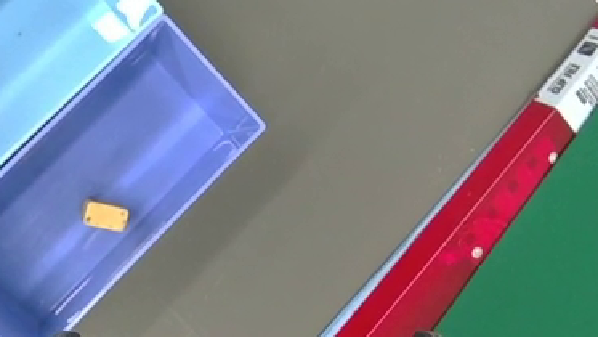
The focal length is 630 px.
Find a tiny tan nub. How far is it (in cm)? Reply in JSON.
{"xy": [98, 214], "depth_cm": 33.3}
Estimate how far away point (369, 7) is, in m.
0.40
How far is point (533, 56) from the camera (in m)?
0.44
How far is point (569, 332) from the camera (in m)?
0.43
